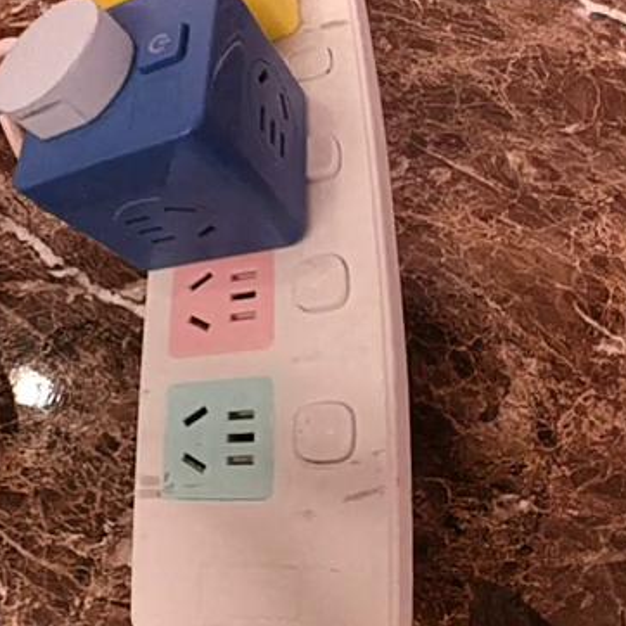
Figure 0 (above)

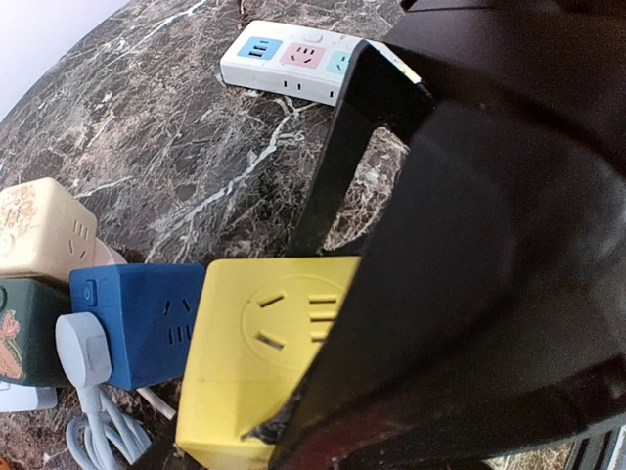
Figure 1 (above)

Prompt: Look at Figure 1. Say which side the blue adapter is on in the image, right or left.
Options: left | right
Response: left

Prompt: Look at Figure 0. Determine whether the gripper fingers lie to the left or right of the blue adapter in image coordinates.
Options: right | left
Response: right

